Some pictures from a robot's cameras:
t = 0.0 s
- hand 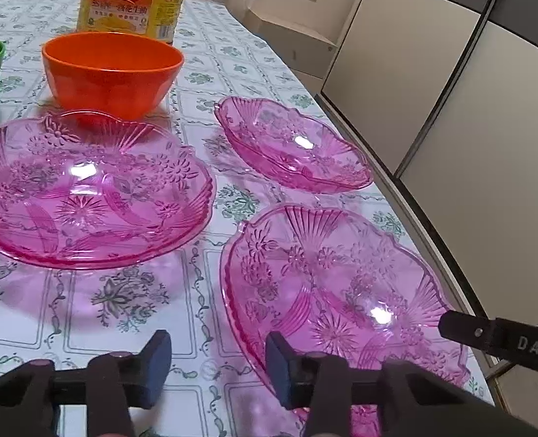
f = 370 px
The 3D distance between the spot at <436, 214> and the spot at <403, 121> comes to forty-four centimetres.
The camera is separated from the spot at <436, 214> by one hundred thirty-three centimetres.
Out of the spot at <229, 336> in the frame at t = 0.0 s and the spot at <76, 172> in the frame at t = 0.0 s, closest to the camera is the spot at <229, 336> in the frame at t = 0.0 s.
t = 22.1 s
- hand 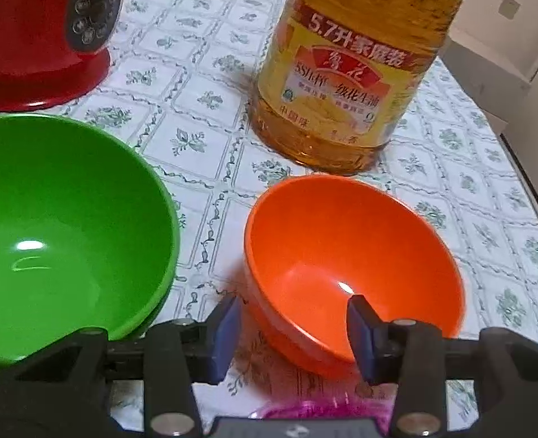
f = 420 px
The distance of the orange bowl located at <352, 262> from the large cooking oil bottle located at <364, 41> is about twenty centimetres.
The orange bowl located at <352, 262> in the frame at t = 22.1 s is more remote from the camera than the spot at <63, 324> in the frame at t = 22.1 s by eleven centimetres.
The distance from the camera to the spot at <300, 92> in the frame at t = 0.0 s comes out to sixty-three centimetres.
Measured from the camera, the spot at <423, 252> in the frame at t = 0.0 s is one hundred twenty-nine centimetres away.
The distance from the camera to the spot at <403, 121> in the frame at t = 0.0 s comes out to one hundred forty-nine centimetres.
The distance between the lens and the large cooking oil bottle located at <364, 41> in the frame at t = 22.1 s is thirty-five centimetres.
